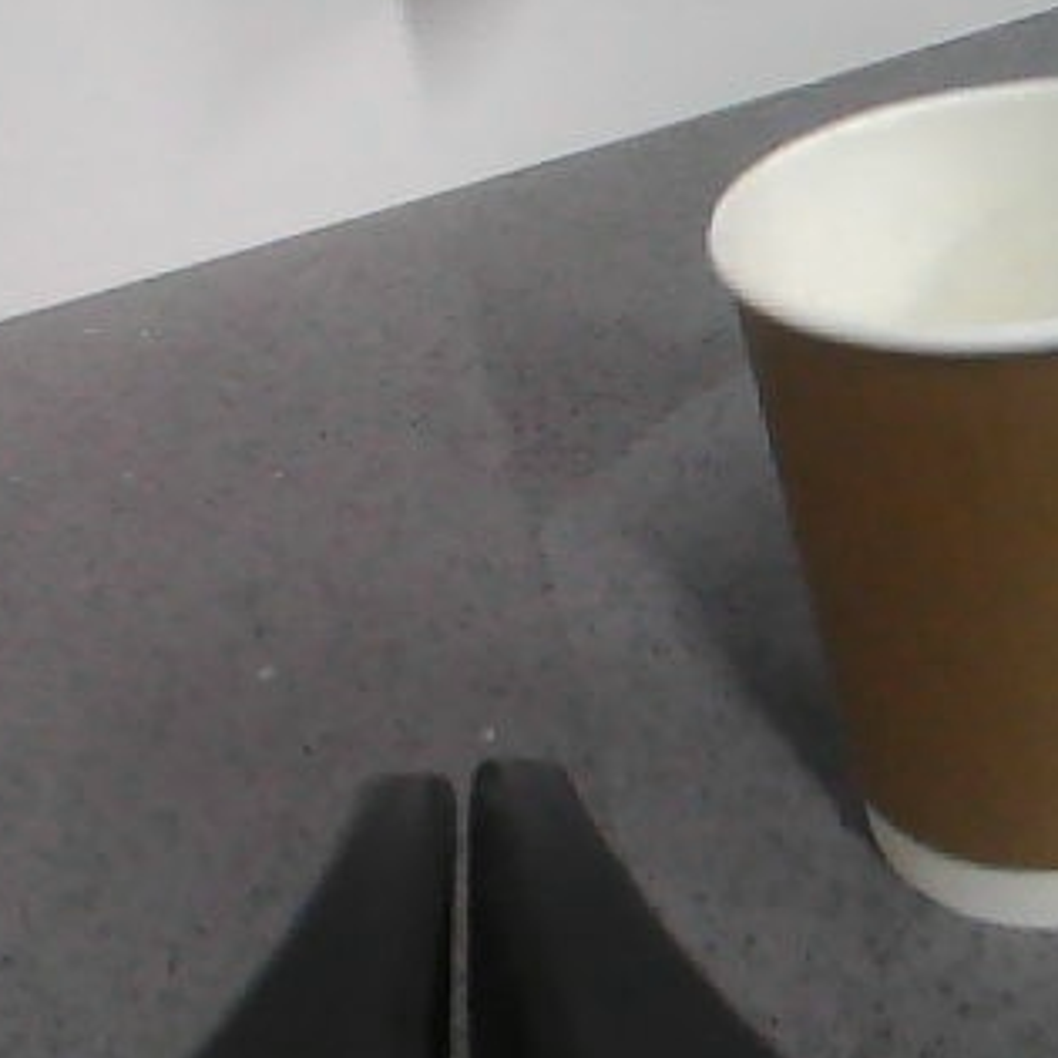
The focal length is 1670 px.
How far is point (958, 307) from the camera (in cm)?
30.2
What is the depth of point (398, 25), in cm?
61.9
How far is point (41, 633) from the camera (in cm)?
43.1
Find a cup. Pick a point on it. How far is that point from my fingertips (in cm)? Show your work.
Where the fingertips would meet: at (454, 878), depth ≈ 12.0 cm
Cup: at (1012, 287), depth ≈ 30.2 cm
Ahead = object depth − fingertip depth = 30.2 − 12.0 = 18.2 cm
Right of the fingertips ≈ 10.0 cm
Down from the fingertips ≈ -6.1 cm
Straight-line distance = √(ahead² + right² + down²) = √(18.2² + 10.0² + (-6.1)²) = 21.6 cm
